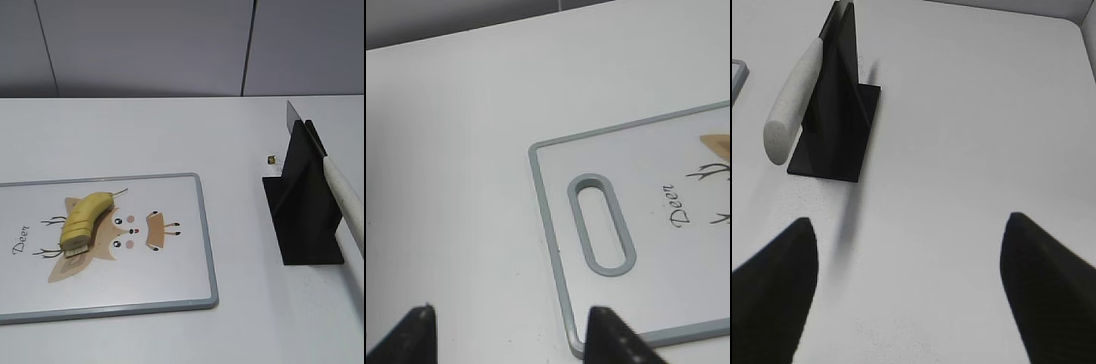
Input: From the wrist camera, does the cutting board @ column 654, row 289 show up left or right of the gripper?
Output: Right for the cutting board @ column 654, row 289.
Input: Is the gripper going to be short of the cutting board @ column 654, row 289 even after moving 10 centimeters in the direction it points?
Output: Yes.
